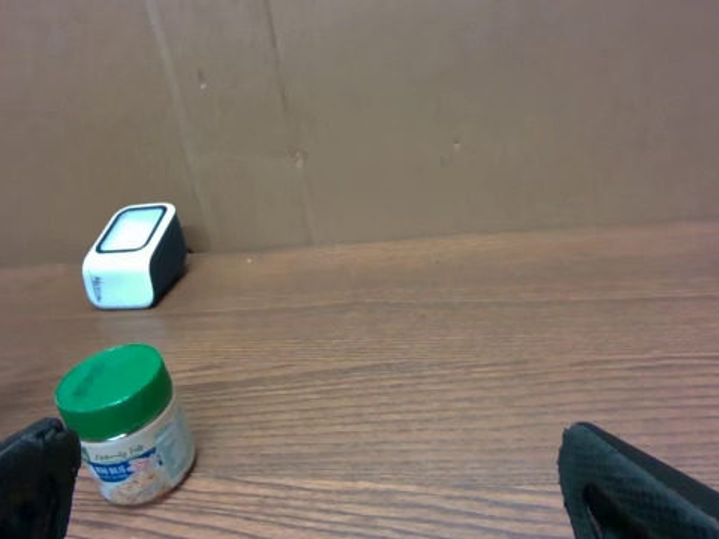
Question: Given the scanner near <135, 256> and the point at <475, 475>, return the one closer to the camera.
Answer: point at <475, 475>

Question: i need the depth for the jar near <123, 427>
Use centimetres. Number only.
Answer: 27.3

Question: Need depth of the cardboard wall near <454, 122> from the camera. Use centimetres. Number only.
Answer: 56.5

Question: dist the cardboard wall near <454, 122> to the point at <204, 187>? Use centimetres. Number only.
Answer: 33.3

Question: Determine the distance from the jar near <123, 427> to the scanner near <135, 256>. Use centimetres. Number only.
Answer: 30.6

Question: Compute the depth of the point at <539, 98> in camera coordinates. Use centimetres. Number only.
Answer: 54.2

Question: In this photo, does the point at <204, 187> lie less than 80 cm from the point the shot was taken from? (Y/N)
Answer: Y

